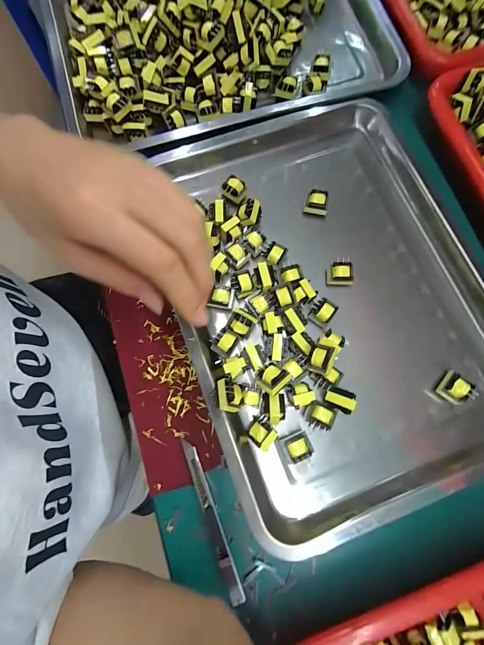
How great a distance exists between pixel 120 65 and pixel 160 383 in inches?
13.42

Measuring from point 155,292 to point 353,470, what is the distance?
226 millimetres

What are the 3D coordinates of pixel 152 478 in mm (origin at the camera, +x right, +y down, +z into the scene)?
(-76, 133, 228)

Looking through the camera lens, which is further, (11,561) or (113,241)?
(11,561)

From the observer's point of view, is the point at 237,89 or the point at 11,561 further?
the point at 237,89

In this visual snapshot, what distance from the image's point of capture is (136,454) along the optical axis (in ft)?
1.194

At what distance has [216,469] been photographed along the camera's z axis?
239 mm

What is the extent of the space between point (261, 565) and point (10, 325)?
0.294 meters

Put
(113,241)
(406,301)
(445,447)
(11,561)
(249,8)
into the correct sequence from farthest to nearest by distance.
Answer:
1. (249,8)
2. (406,301)
3. (445,447)
4. (11,561)
5. (113,241)

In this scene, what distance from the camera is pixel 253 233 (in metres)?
0.265

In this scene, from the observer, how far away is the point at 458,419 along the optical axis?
0.246 metres

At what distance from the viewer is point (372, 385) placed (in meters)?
0.262

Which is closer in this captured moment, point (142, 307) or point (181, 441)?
point (181, 441)

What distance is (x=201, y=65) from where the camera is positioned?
0.290m

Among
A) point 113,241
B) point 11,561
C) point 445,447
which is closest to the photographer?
point 113,241

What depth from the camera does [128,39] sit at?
0.908 feet

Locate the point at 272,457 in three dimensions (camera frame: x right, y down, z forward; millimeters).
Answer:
(27, 121, 240)

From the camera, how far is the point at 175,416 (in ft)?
0.807

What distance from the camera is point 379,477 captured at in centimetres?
23.2

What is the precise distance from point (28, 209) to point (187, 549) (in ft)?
0.905

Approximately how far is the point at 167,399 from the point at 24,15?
5.095 ft

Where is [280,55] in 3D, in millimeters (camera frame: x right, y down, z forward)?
(42, -293, 294)

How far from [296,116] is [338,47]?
0.472ft
